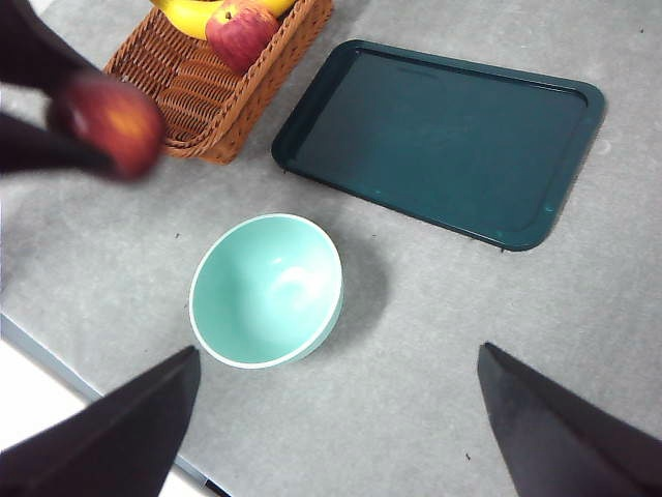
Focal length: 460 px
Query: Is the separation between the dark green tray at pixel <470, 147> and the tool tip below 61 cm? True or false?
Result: true
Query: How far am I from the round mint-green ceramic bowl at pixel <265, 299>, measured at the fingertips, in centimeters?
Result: 27.6 cm
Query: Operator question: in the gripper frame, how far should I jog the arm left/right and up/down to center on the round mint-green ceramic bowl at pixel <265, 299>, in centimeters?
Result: left by 6.2 cm and down by 11.1 cm
